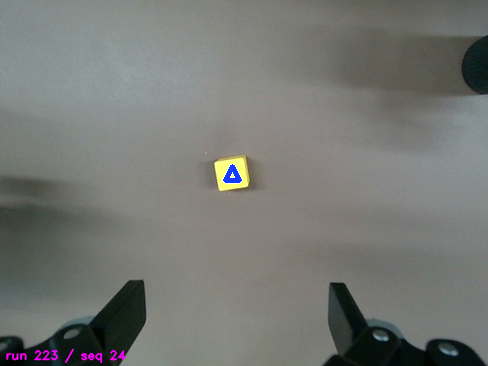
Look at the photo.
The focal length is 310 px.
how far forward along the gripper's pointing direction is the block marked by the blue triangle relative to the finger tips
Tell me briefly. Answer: Roughly 35.4 cm ahead of the tips.
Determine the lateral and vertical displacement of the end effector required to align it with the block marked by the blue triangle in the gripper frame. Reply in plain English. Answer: Needs 3.2 cm to the left and 2.4 cm up to point at the block marked by the blue triangle.
